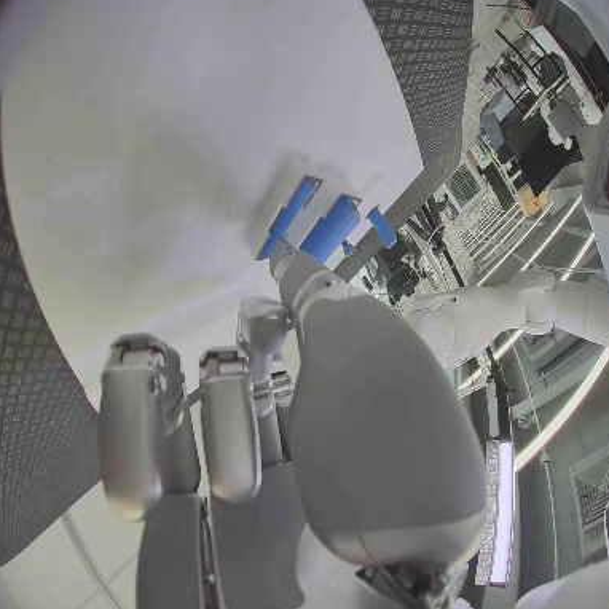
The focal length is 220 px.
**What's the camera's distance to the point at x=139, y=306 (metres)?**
0.100 m

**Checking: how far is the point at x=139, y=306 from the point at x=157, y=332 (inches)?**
1.4 in

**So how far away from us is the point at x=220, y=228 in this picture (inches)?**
4.2 in

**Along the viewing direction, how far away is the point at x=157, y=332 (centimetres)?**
13.0 cm

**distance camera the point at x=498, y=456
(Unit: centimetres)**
44.3 cm

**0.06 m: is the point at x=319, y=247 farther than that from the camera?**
yep

